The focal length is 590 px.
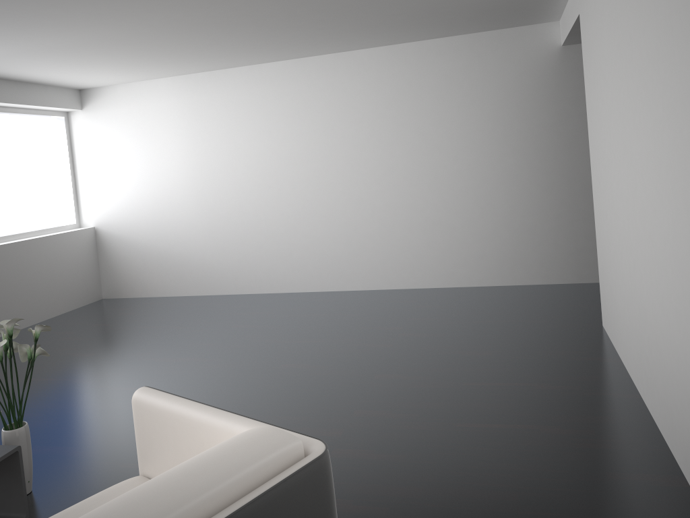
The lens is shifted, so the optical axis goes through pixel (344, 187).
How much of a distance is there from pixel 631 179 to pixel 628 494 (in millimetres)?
1407

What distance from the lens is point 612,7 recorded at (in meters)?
3.03

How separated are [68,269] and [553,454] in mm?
5666

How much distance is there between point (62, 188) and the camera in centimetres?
717

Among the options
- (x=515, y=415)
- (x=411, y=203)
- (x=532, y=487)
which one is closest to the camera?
(x=532, y=487)

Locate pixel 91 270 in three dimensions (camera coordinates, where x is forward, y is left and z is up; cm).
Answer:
(696, 298, -97)

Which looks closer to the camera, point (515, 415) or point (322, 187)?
point (515, 415)

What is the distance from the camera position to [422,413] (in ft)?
10.3

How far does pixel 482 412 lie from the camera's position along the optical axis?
10.1 ft

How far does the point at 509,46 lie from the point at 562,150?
1.12 meters

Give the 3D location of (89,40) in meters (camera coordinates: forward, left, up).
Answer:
(4.69, 2.02, 1.16)

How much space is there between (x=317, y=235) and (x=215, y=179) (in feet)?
4.37

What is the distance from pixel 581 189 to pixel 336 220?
8.05 feet

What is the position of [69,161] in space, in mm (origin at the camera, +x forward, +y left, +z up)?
(7053, 3272, 311)

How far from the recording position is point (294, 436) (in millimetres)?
1471

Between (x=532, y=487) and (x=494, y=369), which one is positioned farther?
(x=494, y=369)

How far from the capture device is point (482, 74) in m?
5.80

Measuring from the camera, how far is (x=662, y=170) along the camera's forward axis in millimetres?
2308

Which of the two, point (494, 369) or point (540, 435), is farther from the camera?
point (494, 369)

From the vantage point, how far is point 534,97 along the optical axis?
5689mm

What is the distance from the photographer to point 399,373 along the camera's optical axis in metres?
3.75

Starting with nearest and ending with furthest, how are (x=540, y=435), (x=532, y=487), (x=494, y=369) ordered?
(x=532, y=487), (x=540, y=435), (x=494, y=369)

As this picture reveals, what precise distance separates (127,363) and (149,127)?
3.14m
